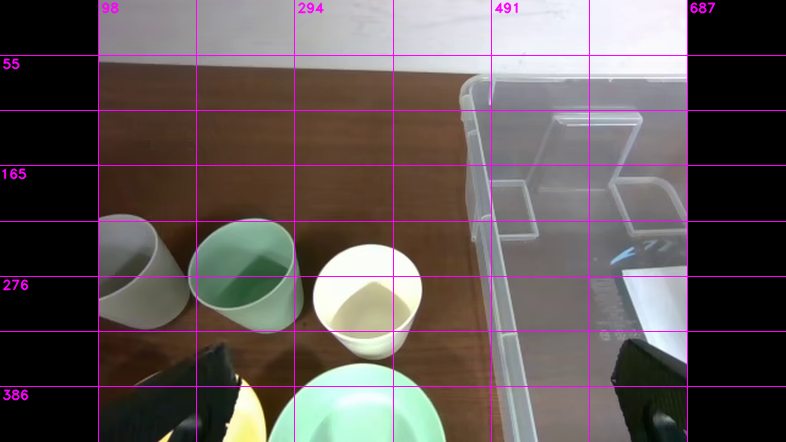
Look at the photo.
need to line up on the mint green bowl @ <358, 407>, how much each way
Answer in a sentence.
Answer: The in-plane displacement between the gripper axis and the mint green bowl @ <358, 407> amounts to 0.057 meters to the left and 0.199 meters down.
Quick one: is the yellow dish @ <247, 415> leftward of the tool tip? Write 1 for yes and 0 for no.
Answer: 1
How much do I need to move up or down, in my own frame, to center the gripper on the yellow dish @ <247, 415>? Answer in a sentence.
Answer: According to the wrist camera, the yellow dish @ <247, 415> sits relative to the claw's center line at 0.186 meters down.
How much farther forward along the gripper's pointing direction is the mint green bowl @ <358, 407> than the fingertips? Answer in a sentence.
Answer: Depth-wise, along the approach, the mint green bowl @ <358, 407> lies in front of the fingers by 0.148 meters.
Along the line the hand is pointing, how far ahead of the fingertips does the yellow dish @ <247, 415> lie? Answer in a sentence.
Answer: The yellow dish @ <247, 415> lies ahead of the gripper tips, along the gripper axis, by 0.129 meters.
